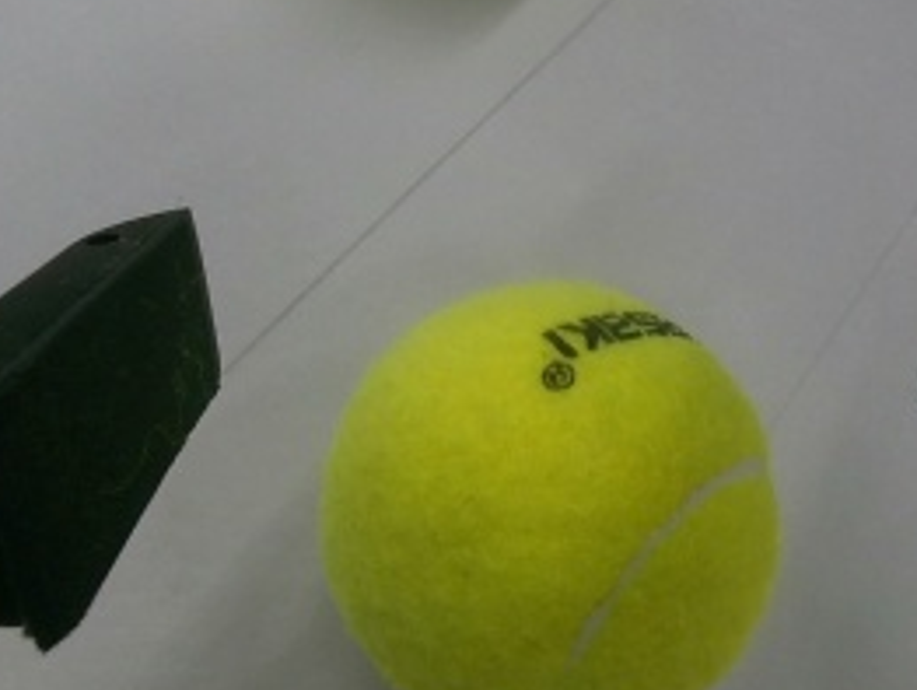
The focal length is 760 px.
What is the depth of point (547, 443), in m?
0.087
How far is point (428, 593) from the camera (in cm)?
8.6
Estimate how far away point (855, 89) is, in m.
0.195
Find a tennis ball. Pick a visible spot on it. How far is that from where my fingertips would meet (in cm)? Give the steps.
Where the fingertips would meet: pixel (554, 275), depth: about 10.8 cm
Tennis ball: pixel (551, 513), depth: about 8.4 cm
Forward = object depth - fingertip depth = 8.4 - 10.8 = -2.4 cm
Right of the fingertips: about -0.1 cm
Down from the fingertips: about 2.7 cm
Distance = sqrt(forward^2 + right^2 + down^2) = sqrt((-2.4)^2 + (-0.1)^2 + 2.7^2) = 3.6 cm
